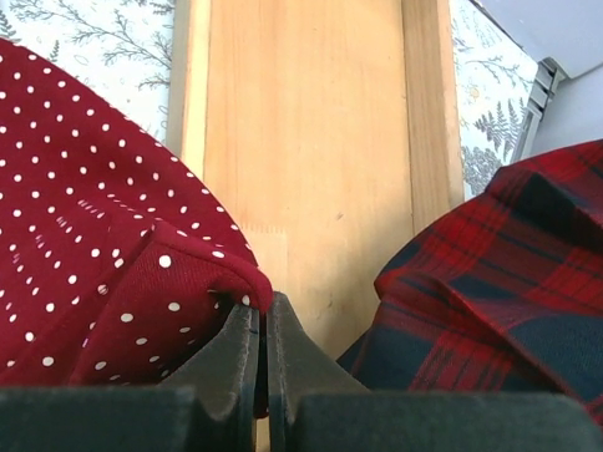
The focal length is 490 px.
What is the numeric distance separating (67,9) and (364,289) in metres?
0.31

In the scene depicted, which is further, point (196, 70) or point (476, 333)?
point (196, 70)

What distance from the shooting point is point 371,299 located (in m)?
0.40

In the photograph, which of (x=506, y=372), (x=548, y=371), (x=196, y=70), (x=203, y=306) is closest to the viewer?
(x=203, y=306)

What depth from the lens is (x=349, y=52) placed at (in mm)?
450

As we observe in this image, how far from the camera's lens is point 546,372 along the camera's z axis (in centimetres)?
20.1

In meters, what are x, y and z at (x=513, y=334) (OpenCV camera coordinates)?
(0.092, 0.047, 0.215)

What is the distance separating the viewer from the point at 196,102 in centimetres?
31.5

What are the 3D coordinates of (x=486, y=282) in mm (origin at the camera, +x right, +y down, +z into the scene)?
(108, 33, 292)

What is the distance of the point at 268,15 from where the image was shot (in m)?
0.42

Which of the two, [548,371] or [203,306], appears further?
[548,371]

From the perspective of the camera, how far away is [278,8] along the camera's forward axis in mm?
423

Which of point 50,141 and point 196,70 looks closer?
point 50,141

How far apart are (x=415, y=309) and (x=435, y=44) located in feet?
0.90

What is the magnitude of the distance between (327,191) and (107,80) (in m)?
0.19

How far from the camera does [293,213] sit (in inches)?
15.25

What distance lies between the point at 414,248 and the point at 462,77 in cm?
26.1

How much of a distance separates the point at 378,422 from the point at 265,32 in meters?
0.42

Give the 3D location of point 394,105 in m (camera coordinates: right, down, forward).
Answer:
(0.085, -0.111, 0.461)

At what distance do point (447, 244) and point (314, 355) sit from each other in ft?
0.83

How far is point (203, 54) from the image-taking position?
326 millimetres

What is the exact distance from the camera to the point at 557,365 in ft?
0.66

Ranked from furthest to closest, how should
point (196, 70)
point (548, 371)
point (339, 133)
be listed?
1. point (339, 133)
2. point (196, 70)
3. point (548, 371)
